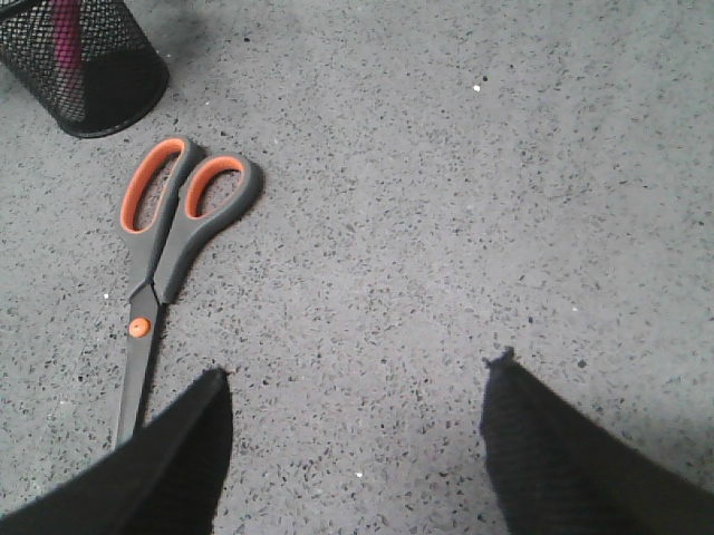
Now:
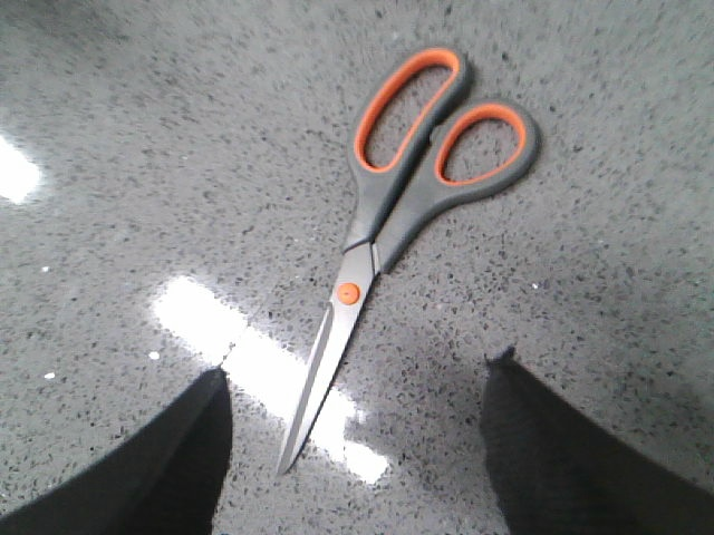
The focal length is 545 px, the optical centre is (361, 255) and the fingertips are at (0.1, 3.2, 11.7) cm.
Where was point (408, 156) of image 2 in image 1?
[164, 211]
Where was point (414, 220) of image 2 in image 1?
[179, 252]
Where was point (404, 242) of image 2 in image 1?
[177, 272]
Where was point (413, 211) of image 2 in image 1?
[178, 246]
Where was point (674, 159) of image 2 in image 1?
[353, 150]
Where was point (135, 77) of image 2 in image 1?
out of view
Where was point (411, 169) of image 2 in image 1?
[169, 221]
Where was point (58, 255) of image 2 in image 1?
out of view
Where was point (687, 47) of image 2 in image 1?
[339, 87]
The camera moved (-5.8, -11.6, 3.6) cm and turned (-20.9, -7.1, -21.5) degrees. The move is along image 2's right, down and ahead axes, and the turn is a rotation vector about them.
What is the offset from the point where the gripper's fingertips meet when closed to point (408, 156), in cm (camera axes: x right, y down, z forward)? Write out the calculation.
In image 1: (164, 211)
Lens distortion: small
Without the rotation = (164, 211) rotated by (20.9, 7.1, 21.5) degrees = (288, -61)
Disparity in y = -61 − 156 = -217 px
Pixels from centre = -61 − 255 = -316 px
Depth = (focal length × move down − pixels from centre × move ahead) ÷ disparity = (545 × (-11.6) − (-316) × 3.6) ÷ (-217) = (-6322 − (-1137.6)) ÷ (-217) = -5184.4 ÷ (-217) = 23.9 cm
Right of the camera = (x − centre x) × depth ÷ focal length = (408 − 361) × 23.9 ÷ 545 = 2.1 cm
Down from the camera = (y − centre y) × depth ÷ focal length = (156 − 255) × 23.9 ÷ 545 = -4.3 cm
Offset = (right, down, depth) − fingertips = (2.1, -4.3, 23.9) − (0.1, 3.2, 11.7) = (2.0, -7.5, 12.2) cm
Is that point where the fingertips would close? no
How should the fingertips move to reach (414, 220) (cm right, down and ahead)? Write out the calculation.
In image 1: (179, 252)
Lens distortion: small
Without the rotation = (179, 252) rotated by (20.9, 7.1, 21.5) degrees = (291, -9)
Disparity in y = -9 − 220 = -229 px
Pixels from centre = -9 − 255 = -264 px
Depth = (focal length × move down − pixels from centre × move ahead) ÷ disparity = (545 × (-11.6) − (-264) × 3.6) ÷ (-229) = (-6322 − (-950.4)) ÷ (-229) = -5371.6 ÷ (-229) = 23.5 cm
Right of the camera = (x − centre x) × depth ÷ focal length = (414 − 361) × 23.5 ÷ 545 = 2.3 cm
Down from the camera = (y − centre y) × depth ÷ focal length = (220 − 255) × 23.5 ÷ 545 = -1.5 cm
Offset = (right, down, depth) − fingertips = (2.3, -1.5, 23.5) − (0.1, 3.2, 11.7) = (2.2, -4.7, 11.8) cm
Is that point where the fingertips would close? no
